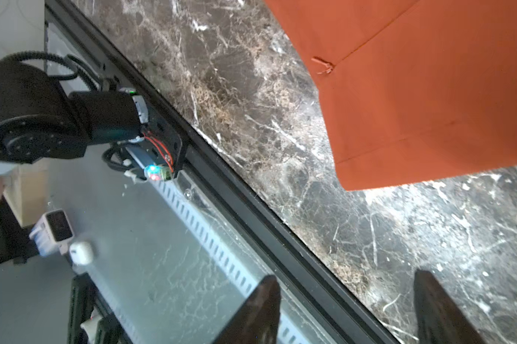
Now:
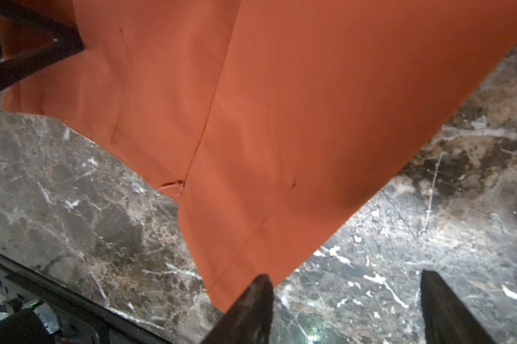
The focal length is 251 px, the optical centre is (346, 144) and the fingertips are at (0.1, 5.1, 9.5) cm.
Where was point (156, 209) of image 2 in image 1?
[286, 73]
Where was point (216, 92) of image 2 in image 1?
[413, 5]
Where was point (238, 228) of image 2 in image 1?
[383, 130]
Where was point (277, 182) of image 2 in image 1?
[438, 113]
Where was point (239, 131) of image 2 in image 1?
[420, 52]
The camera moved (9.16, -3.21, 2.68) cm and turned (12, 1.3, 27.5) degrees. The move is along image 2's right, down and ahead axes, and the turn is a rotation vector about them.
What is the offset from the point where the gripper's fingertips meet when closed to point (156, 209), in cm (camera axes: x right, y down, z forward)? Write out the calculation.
In image 1: (286, 73)
Lens distortion: small
Corrected for the turn = (286, 73) rotated by (-12, -1.3, -27.5) degrees = (268, 161)
Disparity in x = 268 - 156 = 112 px
Pixels from centre = 268 - 346 = -78 px
Depth = (focal length * move right - pixels from centre * move ahead) / disparity = (251 * 9.16 - (-78) * 2.68) / 112 = (2299.16 - (-209.04)) / 112 = 2508.2 / 112 = 22.4 cm
Right of the camera ≈ -17.0 cm
Down from the camera ≈ 5.5 cm
Offset = (right, down, depth) - fingertips = (-17.0, 5.5, 22.4) - (0.1, 5.1, 9.5) = (-17.1, 0.4, 12.9) cm
Is that point where the fingertips would close? no
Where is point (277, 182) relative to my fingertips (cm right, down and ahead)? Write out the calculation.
In image 1: (438, 113)
Lens distortion: small
Corrected for the turn = (438, 113) rotated by (-12, -1.3, -27.5) degrees = (418, 127)
Disparity in x = 418 - 277 = 141 px
Pixels from centre = 418 - 346 = 72 px
Depth = (focal length * move right - pixels from centre * move ahead) / disparity = (251 * 9.16 - 72 * 2.68) / 141 = (2299.16 - 192.96) / 141 = 2106.2 / 141 = 14.9 cm
Right of the camera ≈ -4.1 cm
Down from the camera ≈ 2.1 cm
Offset = (right, down, depth) - fingertips = (-4.1, 2.1, 14.9) - (0.1, 5.1, 9.5) = (-4.2, -3.0, 5.4) cm
Is that point where the fingertips would close? no
